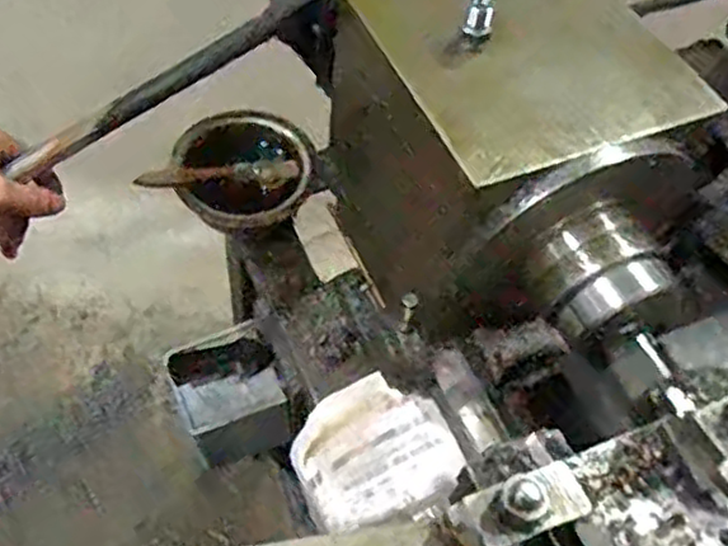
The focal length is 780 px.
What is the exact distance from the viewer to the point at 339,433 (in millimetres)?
637

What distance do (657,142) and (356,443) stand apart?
0.324m

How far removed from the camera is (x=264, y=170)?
2.346 ft

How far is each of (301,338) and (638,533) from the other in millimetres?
352

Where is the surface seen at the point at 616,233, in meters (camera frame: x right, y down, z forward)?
(0.138, -0.023, 0.455)

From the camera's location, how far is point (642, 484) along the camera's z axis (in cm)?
42.6

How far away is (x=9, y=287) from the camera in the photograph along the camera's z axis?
1466mm

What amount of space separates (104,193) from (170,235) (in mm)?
164

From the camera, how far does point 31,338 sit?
4.672ft

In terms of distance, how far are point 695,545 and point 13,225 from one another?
0.454 metres

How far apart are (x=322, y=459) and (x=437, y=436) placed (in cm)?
9.9

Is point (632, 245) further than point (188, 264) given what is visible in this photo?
No

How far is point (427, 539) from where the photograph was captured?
42.1cm

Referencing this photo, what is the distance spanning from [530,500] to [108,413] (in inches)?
47.25

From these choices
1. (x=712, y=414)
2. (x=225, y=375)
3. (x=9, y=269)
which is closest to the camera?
(x=712, y=414)

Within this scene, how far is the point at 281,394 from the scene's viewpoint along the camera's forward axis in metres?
0.711

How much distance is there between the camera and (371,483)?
0.610 meters

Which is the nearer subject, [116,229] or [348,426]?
[348,426]

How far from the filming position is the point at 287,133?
2.428 ft

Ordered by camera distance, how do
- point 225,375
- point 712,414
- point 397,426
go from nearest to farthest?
point 712,414
point 397,426
point 225,375

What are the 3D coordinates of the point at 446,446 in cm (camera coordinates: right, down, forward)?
(5.9, 12.9, 60.7)

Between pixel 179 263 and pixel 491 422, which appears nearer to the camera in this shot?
pixel 491 422

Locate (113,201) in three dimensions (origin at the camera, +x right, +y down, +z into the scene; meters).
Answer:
(-0.475, -0.136, 1.431)
